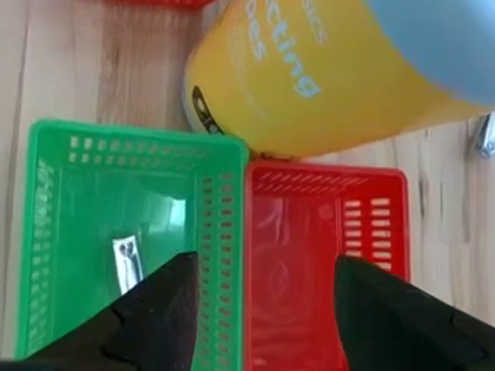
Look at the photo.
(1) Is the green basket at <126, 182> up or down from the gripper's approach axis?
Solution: down
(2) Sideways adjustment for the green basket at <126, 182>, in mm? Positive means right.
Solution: -72
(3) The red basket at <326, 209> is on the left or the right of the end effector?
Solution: right
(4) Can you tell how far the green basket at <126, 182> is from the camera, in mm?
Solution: 282
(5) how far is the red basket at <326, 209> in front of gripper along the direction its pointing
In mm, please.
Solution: 210
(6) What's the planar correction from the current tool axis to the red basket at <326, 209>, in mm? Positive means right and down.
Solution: 65, 74
